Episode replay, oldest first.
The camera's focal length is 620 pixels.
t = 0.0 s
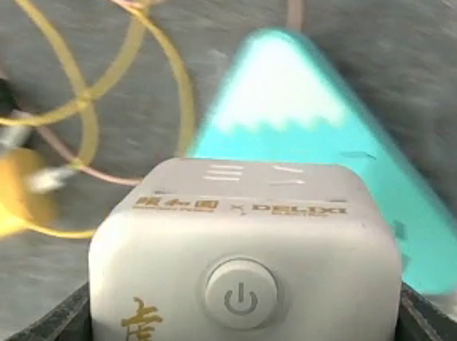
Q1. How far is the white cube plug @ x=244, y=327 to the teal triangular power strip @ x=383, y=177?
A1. 16.1 centimeters

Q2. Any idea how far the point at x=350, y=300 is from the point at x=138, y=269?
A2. 3.7 centimeters

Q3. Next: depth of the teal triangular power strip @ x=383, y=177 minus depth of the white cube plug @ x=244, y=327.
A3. 14.7 centimeters

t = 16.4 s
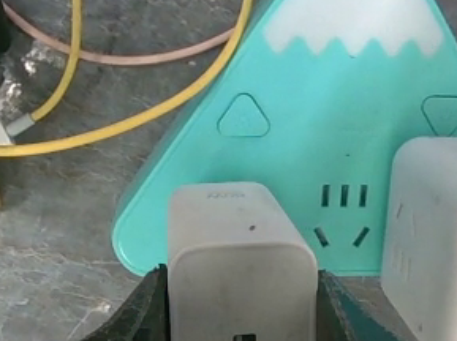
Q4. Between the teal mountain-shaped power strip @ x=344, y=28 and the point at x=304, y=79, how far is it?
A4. 1.9 centimeters

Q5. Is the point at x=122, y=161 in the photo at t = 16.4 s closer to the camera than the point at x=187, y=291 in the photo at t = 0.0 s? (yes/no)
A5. No

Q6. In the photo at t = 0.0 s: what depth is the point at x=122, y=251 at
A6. 10.9 centimeters

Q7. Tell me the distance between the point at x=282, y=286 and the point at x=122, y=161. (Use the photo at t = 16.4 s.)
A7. 11.7 centimeters

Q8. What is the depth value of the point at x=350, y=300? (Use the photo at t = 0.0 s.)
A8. 10.6 centimeters

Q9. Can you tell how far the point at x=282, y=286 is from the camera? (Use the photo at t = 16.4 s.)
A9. 12.8 centimeters

